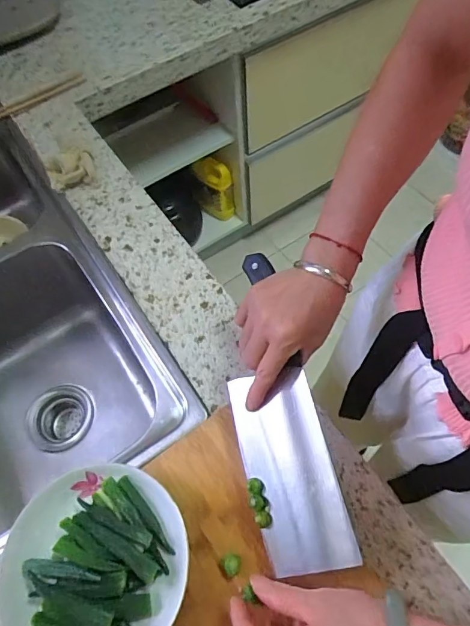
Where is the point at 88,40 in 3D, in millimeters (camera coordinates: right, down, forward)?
(-290, -540, 840)

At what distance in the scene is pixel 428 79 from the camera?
1.089ft

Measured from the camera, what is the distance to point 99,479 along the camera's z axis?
1.403 ft

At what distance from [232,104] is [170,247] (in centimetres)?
63.6

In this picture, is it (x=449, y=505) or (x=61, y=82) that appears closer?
(x=449, y=505)

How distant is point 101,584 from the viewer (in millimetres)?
372

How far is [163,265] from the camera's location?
23.60 inches

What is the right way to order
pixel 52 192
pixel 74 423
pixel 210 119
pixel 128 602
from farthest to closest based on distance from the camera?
pixel 210 119 → pixel 74 423 → pixel 52 192 → pixel 128 602

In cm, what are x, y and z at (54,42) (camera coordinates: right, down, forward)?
(-36.7, -55.0, 86.1)

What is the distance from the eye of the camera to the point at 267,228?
5.301ft

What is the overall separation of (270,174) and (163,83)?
0.56m

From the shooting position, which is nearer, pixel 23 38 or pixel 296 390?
pixel 296 390

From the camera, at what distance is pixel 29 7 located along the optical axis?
2.731 feet

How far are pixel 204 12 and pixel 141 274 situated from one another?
0.63 meters

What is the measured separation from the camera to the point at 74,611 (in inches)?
14.11

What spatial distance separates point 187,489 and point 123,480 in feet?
0.21

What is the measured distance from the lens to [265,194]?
141.6 cm

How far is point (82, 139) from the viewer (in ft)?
2.34

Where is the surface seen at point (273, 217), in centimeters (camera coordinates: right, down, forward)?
(13.7, -34.5, 152.6)

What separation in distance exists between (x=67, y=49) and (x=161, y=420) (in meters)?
0.76

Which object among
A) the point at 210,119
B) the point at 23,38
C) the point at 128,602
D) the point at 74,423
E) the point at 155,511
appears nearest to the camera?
the point at 128,602

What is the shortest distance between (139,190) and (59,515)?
46.2 cm

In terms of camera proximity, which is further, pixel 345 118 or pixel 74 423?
pixel 345 118
